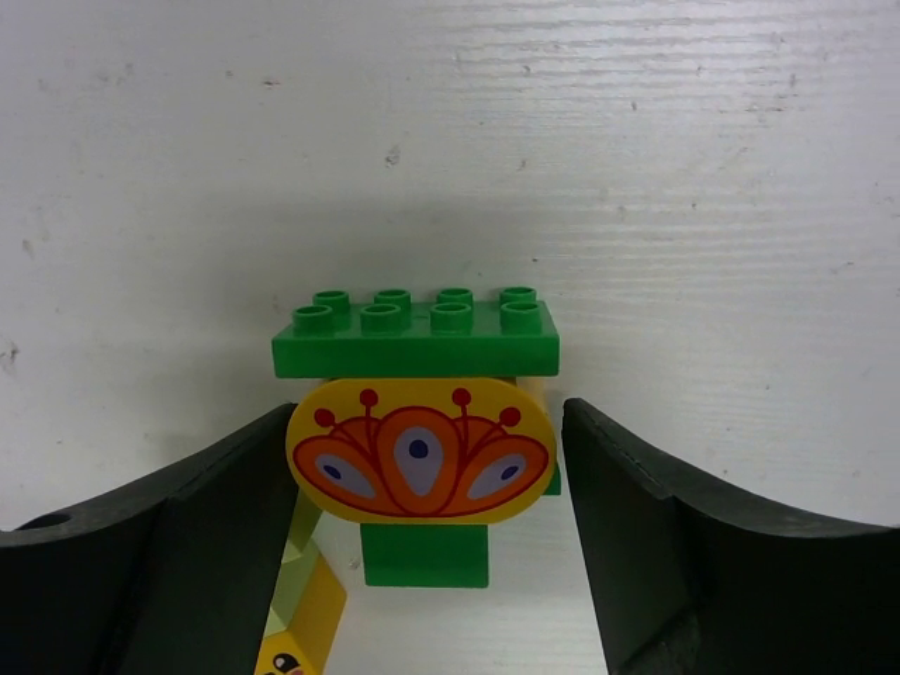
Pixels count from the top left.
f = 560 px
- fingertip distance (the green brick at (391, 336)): 38 mm
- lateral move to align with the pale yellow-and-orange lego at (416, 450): 3 mm to the left
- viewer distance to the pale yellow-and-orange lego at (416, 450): 123 mm
